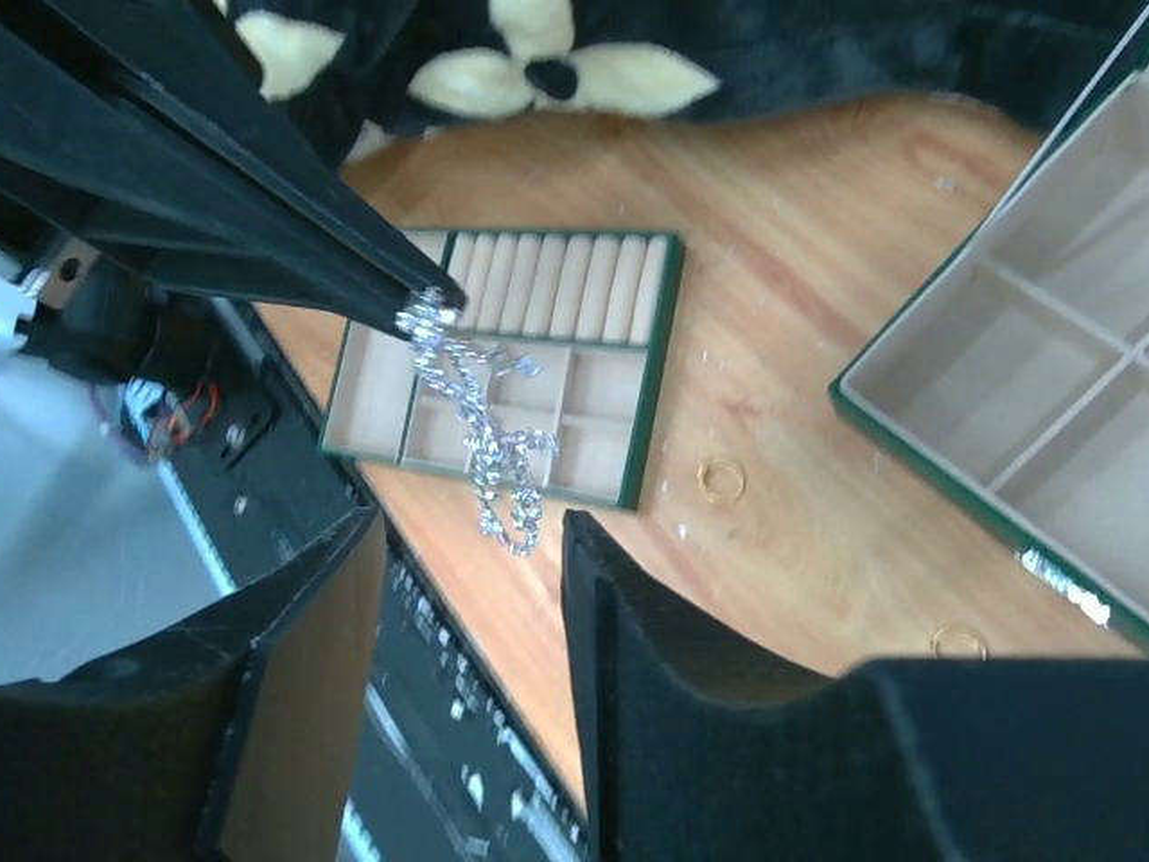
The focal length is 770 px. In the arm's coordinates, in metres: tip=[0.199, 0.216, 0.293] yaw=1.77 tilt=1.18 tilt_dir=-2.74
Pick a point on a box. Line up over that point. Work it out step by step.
Box: at (1058, 378)
Spot straight below the gripper: (729, 594)
Gap right in the image ~ 0.154 m
Gap up in the image ~ 0.090 m
Image right, in the arm's axes = (cos(yaw), sin(yaw)) = (cos(1.77), sin(1.77)) = (-0.198, 0.980)
Image up, in the arm's axes = (-sin(yaw), cos(yaw)) = (-0.980, -0.198)
Move = gap right * image right + gap up * image up = 0.154 * (-0.198, 0.980) + 0.090 * (-0.980, -0.198) = (-0.119, 0.133) m
New position = tip + move = (0.199, 0.216) + (-0.119, 0.133) = (0.080, 0.349) m
Distance to move = sqrt((-0.119)**2 + 0.133**2) = 0.178 m
Lined up before moving (within 0.02 m)? 0.178 >= 0.02, so no
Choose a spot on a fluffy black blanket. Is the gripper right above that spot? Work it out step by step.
Fluffy black blanket: at (397, 67)
Spot straight below the gripper: (729, 594)
Gap right in the image ~ -0.136 m
Gap up in the image ~ 0.282 m
Image right, in the arm's axes = (cos(yaw), sin(yaw)) = (cos(1.77), sin(1.77)) = (-0.198, 0.980)
Image up, in the arm's axes = (-sin(yaw), cos(yaw)) = (-0.980, -0.198)
Move = gap right * image right + gap up * image up = -0.136 * (-0.198, 0.980) + 0.282 * (-0.980, -0.198) = (-0.249, -0.189) m
New position = tip + move = (0.199, 0.216) + (-0.249, -0.189) = (-0.050, 0.027) m
Distance to move = sqrt((-0.249)**2 + (-0.189)**2) = 0.313 m
Lined up (within 0.02 m)? 0.313 >= 0.02, so no
